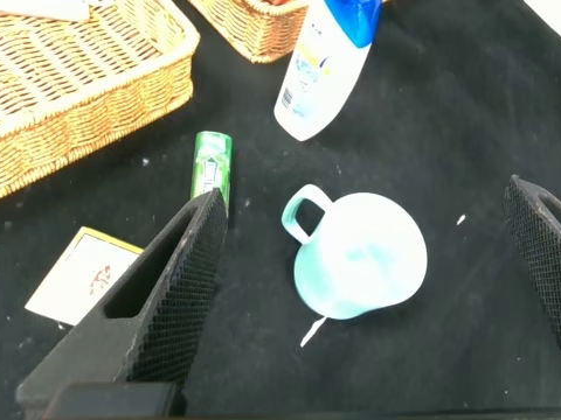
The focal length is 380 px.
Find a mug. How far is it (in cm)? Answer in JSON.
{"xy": [360, 261], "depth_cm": 24.4}
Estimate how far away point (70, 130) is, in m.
0.272
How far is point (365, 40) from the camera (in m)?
0.282
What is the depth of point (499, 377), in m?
0.346
